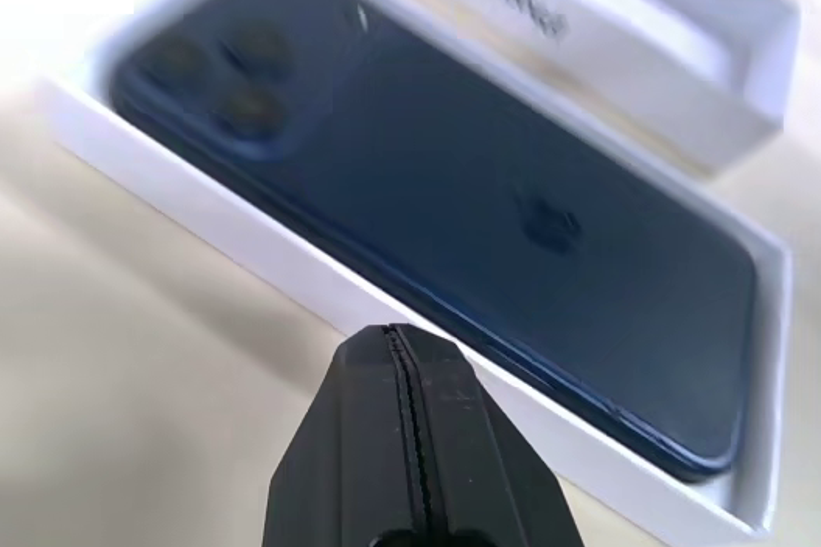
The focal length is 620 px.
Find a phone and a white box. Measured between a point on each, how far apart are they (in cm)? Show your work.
Phone: pixel (531, 252), depth ≈ 13.4 cm
White box: pixel (742, 516), depth ≈ 13.3 cm
Difference across the image ≈ 7.5 cm
Depth difference = 13.4 - 13.3 = 0.1 cm
Straight-line distance = √(difference across the image² + depth difference²) = √(7.5² + 0.1²) = 7.5 cm
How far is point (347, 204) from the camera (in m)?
0.13
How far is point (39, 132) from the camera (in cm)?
14.1
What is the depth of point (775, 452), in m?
0.15
